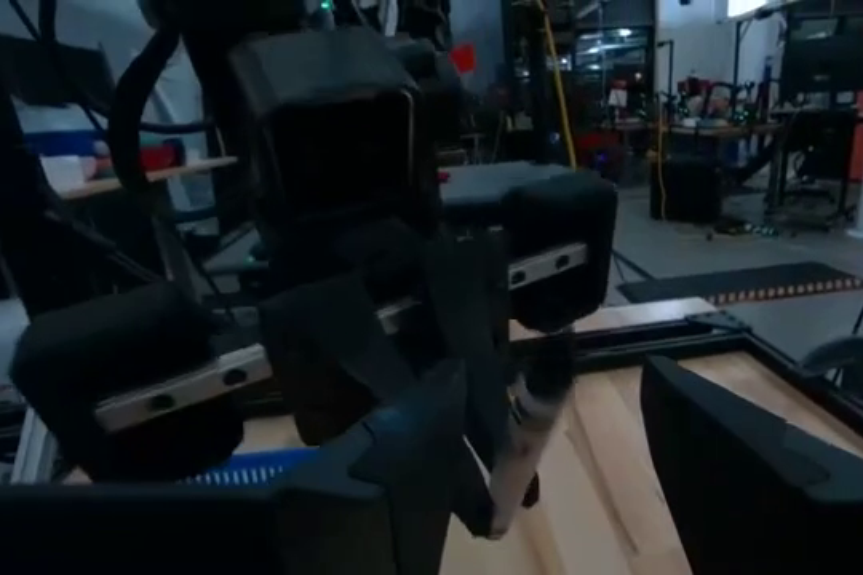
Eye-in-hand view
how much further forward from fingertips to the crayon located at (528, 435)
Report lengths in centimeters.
Estimated 1.6 centimeters.
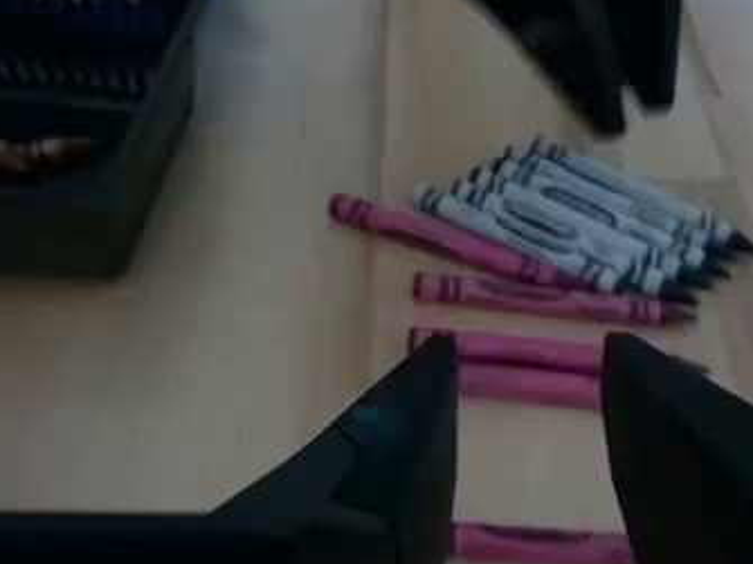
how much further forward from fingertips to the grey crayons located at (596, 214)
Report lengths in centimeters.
Estimated 15.0 centimeters.
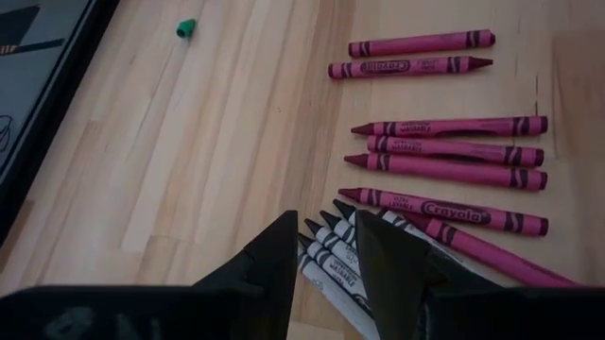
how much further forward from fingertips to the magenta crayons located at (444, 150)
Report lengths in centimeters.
Estimated 5.1 centimeters.
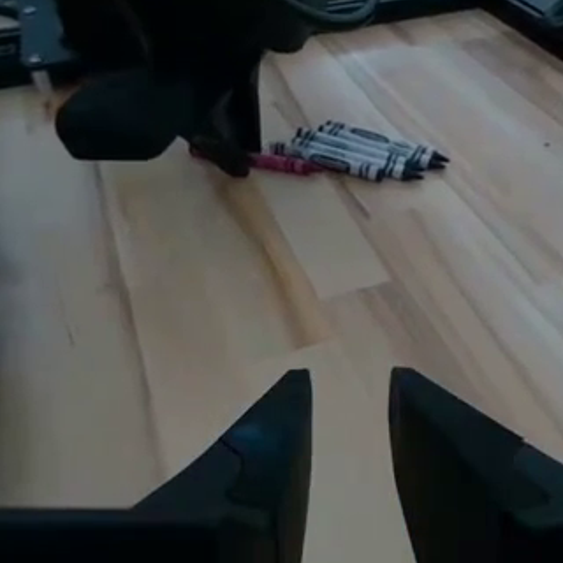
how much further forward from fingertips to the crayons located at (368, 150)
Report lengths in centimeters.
Estimated 29.6 centimeters.
